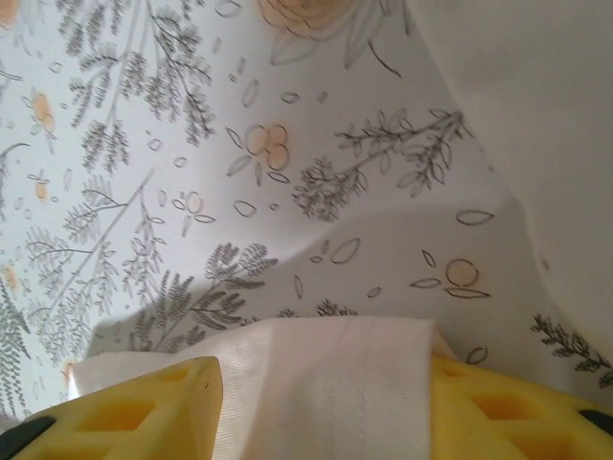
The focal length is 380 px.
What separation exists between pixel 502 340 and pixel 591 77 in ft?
0.198

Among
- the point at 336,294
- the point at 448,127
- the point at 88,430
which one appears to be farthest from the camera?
the point at 336,294

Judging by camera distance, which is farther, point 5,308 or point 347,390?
point 5,308

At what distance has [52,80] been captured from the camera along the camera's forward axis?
174 mm

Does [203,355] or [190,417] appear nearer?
[190,417]

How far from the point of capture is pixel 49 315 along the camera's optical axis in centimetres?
21.2

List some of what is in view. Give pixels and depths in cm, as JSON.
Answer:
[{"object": "shirt", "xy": [326, 375], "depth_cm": 9.6}]

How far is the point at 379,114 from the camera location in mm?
97

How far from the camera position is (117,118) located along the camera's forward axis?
0.502 ft

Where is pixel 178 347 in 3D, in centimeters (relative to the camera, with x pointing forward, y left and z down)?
(15.5, 5.5, 4.9)

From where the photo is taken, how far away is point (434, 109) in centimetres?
9.0

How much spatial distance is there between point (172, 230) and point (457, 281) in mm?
105

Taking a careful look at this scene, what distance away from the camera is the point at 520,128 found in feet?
0.268

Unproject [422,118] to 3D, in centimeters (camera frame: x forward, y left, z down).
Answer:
(9.2, -2.8, -2.7)

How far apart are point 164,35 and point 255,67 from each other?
44 mm

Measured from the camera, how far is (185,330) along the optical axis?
15.1 centimetres

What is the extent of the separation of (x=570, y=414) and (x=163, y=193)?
138mm

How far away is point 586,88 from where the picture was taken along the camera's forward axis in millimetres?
74
